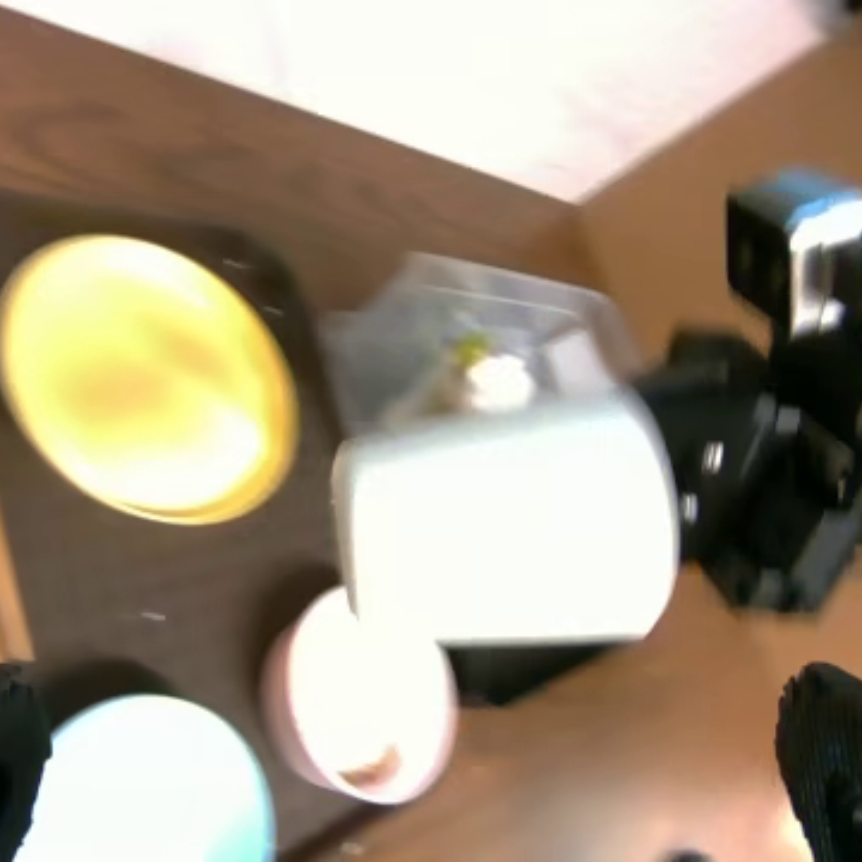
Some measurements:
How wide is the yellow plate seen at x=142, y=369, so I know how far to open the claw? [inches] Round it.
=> About 8 inches.
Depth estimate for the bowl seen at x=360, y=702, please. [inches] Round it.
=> About 19 inches.
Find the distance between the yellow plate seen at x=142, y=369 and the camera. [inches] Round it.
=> About 19 inches.
